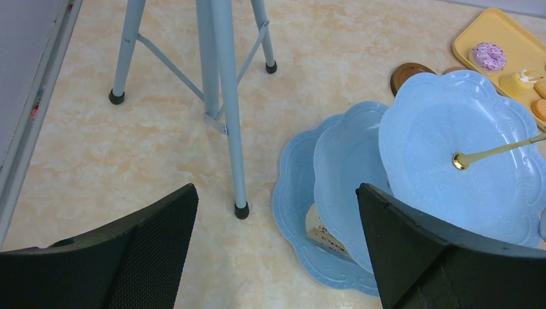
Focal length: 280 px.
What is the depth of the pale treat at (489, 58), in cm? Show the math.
Real span ≈ 6.8 cm
Edges: (476, 45), (501, 70)
Span in pixels = √((501 − 476)² + (70 − 45)²) = 35 px
Distance from the camera = focal length × real span ÷ span in pixels = 280 × 6.8 ÷ 35 = 54.4 cm
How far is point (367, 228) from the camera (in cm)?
13.4
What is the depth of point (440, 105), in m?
0.24
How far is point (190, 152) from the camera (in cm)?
39.9
